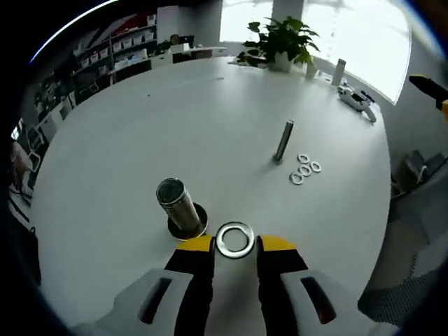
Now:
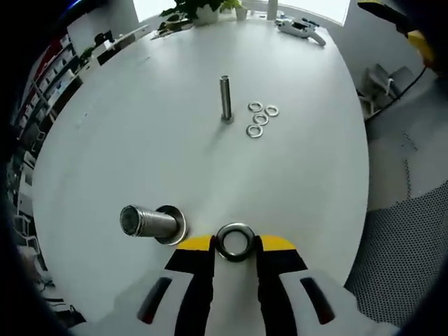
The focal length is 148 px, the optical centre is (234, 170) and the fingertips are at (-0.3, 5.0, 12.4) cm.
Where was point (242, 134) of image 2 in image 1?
[285, 177]
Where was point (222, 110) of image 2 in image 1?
[276, 150]
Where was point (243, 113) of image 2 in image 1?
[292, 160]
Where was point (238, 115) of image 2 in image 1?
[286, 160]
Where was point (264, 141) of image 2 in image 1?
[302, 189]
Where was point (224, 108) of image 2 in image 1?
[279, 148]
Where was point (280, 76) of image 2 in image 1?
[330, 140]
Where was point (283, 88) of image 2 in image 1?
[330, 151]
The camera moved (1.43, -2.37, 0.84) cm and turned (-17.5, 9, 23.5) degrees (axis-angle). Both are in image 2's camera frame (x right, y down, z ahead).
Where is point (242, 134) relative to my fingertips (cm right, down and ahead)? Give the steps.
In image 1: (285, 177)
Lens distortion: small
Corrected for the turn = (285, 177) rotated by (17.5, -9, -23.5) degrees = (252, 116)
Shift in y = 116 - 134 = -18 px
Pixels from centre = 116 - 170 = -54 px
Depth = (focal length × move down - pixels from centre × move ahead) / shift = (148 × (-2.37) - (-54) × 0.84) / (-18) = (-350.76 - (-45.36)) / (-18) = -305.4 / (-18) = 17.0 cm
Right of the camera ≈ 1.0 cm
Down from the camera ≈ -4.3 cm
From the fingertips = (right, down, depth) - fingertips = (1.0, -4.3, 17.0) - (-0.3, 5.0, 12.4) = (1.3, -9.3, 4.6) cm
Between the fingers? no
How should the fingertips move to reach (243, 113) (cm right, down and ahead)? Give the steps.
In image 1: (292, 160)
Lens distortion: too large to triangulate
Estimated depth ≈ 17.9 cm
Right of the camera ≈ 1.3 cm
Down from the camera ≈ -7.4 cm
From the fingertips = (right, down, depth) - fingertips = (1.3, -7.4, 17.9) - (-0.3, 5.0, 12.4) = (1.6, -12.4, 5.5) cm
Between the fingers? no
